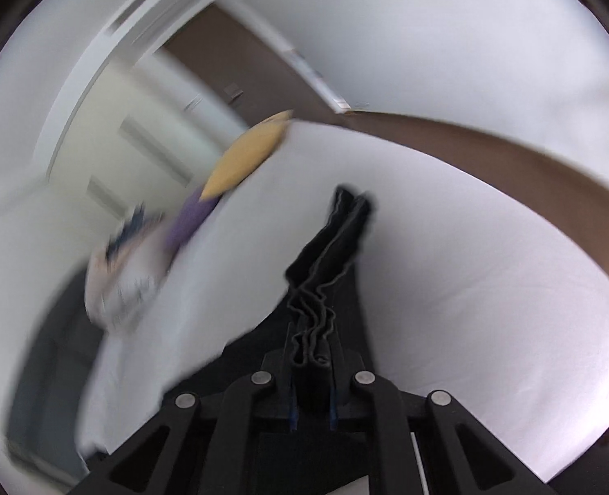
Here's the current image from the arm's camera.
### Figure out whether point 177,366 or point 466,133 is nearer the camera.
point 177,366

### depth of point 455,276
No need to be exact.
150 mm

### Depth to point 433,397, please. No need to be exact.
62 mm

### Along the viewing direction, how far away is point 432,152? No need to be exact.
1167 mm

### How much distance separates the camera from point 289,234? No need to be exact.
369 mm

